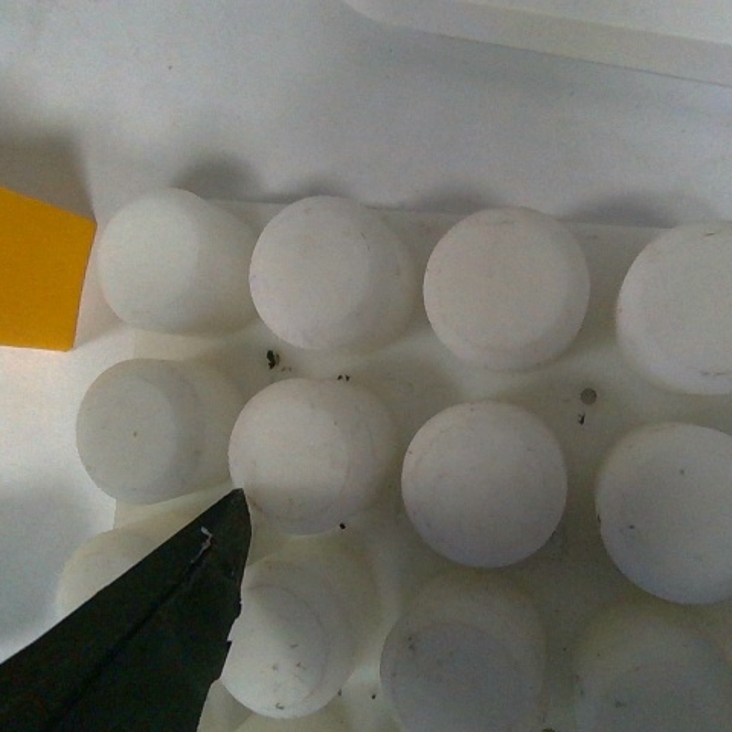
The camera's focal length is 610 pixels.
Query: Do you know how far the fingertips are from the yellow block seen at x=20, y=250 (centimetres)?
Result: 10.6 centimetres in a straight line.
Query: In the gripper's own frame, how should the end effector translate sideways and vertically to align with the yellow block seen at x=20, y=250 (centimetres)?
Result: Move 9.2 centimetres to the left and 3.1 centimetres up.
